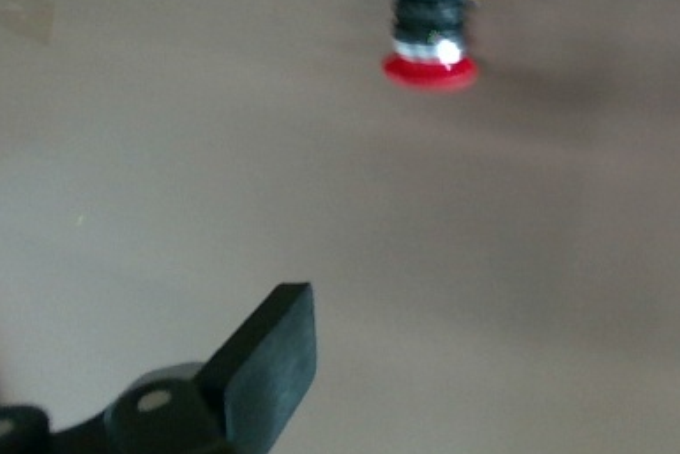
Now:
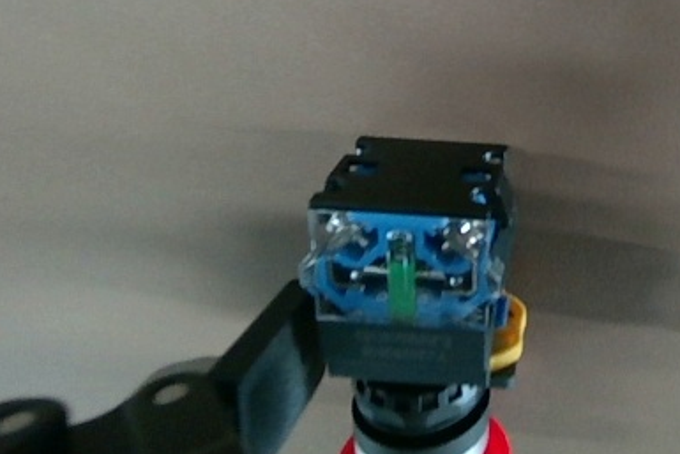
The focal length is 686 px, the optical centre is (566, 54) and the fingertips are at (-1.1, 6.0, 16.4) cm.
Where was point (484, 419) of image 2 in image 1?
[460, 34]
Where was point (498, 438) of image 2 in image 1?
[468, 61]
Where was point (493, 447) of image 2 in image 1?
[465, 62]
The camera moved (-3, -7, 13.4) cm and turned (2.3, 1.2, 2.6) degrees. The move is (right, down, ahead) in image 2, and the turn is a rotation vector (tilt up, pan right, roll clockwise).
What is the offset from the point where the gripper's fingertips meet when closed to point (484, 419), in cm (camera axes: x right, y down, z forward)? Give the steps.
Same point in image 1: (460, 34)
Lens distortion: small
With the camera's turn undone = (460, 34) rotated by (-2.3, -1.2, -2.6) degrees = (445, 67)
Shift in y = 67 - 419 = -352 px
Pixels from centre = 67 - 54 = 13 px
Depth = (focal length * move down - pixels from centre * move ahead) / shift = (686 * (-7) - 13 * 13.4) / (-352) = (-4802 - 174.2) / (-352) = -4976.2 / (-352) = 14.1 cm
Right of the camera = (x - centre x) * depth / focal length = (484 - 566) * 14.1 / 686 = -1.7 cm
Down from the camera = (y - centre y) * depth / focal length = (419 - 54) * 14.1 / 686 = 7.5 cm
From the fingertips = (right, down, depth) - fingertips = (-1.7, 7.5, 14.1) - (-1.1, 6.0, 16.4) = (-0.6, 1.5, -2.3) cm
Would closing now pinch that exact spot? maybe
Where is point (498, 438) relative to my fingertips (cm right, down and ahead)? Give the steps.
Same point in image 1: (468, 61)
Lens distortion: small
With the camera's turn undone = (468, 61) rotated by (-2.3, -1.2, -2.6) degrees = (454, 93)
Shift in y = 93 - 438 = -345 px
Pixels from centre = 93 - 54 = 39 px
Depth = (focal length * move down - pixels from centre * move ahead) / shift = (686 * (-7) - 39 * 13.4) / (-345) = (-4802 - 522.6) / (-345) = -5324.6 / (-345) = 15.4 cm
Right of the camera = (x - centre x) * depth / focal length = (498 - 566) * 15.4 / 686 = -1.5 cm
Down from the camera = (y - centre y) * depth / focal length = (438 - 54) * 15.4 / 686 = 8.6 cm
From the fingertips = (right, down, depth) - fingertips = (-1.5, 8.6, 15.4) - (-1.1, 6.0, 16.4) = (-0.4, 2.6, -1.0) cm
Would closing now pinch that exact spot? no
